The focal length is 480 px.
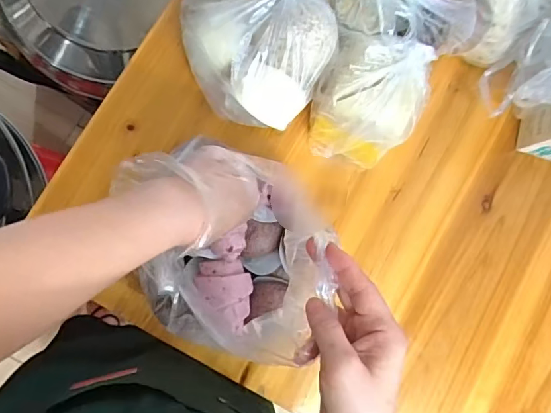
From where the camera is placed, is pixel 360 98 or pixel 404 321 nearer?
pixel 360 98

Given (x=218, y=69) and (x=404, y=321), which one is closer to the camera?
(x=218, y=69)

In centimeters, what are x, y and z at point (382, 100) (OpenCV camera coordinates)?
(12.0, -11.9, 54.0)

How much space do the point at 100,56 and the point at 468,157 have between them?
75.6 cm

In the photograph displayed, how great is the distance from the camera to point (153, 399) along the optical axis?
44.2 centimetres

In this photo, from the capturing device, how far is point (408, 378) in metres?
0.65

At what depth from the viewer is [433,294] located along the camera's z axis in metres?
0.65

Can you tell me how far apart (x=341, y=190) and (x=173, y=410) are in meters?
0.34

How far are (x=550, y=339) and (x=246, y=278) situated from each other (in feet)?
1.45

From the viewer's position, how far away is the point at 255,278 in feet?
1.86

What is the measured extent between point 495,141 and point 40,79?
3.129 ft

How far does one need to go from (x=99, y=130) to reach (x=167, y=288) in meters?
0.29

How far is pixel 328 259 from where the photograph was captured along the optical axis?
358 millimetres

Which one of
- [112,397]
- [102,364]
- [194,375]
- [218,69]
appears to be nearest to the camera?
[112,397]

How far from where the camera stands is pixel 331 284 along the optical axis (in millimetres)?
352

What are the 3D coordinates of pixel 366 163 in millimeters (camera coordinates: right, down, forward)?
(115, -55, 610)

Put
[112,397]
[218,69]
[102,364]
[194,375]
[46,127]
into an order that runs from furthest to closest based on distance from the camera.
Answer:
1. [46,127]
2. [102,364]
3. [194,375]
4. [218,69]
5. [112,397]

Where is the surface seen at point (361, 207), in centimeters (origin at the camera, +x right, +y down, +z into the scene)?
(11.4, 0.1, 64.2)

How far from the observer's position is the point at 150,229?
0.35 meters

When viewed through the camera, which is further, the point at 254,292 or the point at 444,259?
the point at 444,259

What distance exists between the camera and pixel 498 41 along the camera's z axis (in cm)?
61.6

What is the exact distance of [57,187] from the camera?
0.59m

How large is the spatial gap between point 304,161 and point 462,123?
0.23 meters
